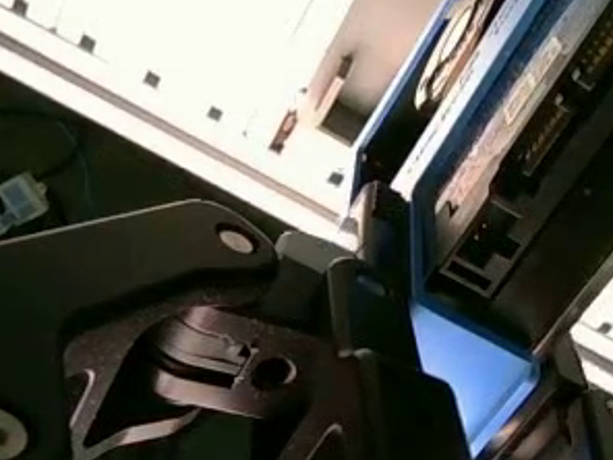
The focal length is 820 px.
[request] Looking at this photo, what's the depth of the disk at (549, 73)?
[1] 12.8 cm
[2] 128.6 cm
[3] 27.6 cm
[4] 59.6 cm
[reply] 1
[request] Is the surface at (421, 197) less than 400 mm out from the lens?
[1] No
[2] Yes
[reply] 2
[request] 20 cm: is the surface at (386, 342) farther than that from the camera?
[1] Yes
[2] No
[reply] 2
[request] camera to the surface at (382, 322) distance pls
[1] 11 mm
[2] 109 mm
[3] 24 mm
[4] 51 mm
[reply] 2
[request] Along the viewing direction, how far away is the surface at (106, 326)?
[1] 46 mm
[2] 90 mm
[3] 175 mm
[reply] 2
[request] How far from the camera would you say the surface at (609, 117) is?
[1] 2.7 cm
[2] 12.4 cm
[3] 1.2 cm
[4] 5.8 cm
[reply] 2
